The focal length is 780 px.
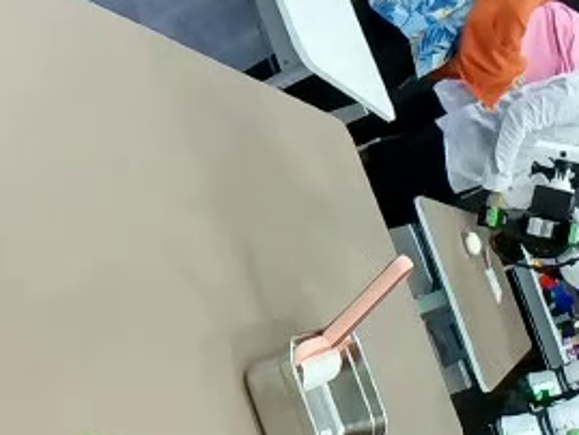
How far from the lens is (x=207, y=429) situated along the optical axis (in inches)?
23.57

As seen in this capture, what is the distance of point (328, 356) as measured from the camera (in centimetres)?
74.2

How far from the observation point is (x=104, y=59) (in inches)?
26.85

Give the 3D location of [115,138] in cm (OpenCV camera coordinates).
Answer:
(-14.8, -6.7, 65.0)

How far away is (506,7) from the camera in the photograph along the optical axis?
1.949 meters

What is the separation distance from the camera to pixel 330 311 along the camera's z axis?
0.929m

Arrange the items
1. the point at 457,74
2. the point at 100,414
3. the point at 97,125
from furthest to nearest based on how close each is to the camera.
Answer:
the point at 457,74, the point at 97,125, the point at 100,414

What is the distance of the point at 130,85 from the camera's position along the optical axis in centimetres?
70.7

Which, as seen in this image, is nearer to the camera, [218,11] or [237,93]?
[237,93]

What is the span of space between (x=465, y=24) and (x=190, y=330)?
164.3cm

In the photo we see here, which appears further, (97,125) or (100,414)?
(97,125)

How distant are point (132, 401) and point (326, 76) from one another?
3.305ft

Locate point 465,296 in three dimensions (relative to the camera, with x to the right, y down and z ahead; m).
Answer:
(0.500, 0.223, 2.175)

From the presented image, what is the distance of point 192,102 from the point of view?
814mm

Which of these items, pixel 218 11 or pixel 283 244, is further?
pixel 218 11

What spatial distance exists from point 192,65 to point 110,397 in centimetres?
44.8

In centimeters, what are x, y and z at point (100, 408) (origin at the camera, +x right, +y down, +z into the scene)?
(-12.6, 12.5, 49.8)

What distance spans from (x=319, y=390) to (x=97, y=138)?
0.348 meters

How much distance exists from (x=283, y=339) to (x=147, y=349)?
0.235 m

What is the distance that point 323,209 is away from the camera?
3.440ft

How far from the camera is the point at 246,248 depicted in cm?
79.5

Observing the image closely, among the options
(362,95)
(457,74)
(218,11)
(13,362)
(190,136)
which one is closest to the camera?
(13,362)

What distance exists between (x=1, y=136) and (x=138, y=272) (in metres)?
0.157
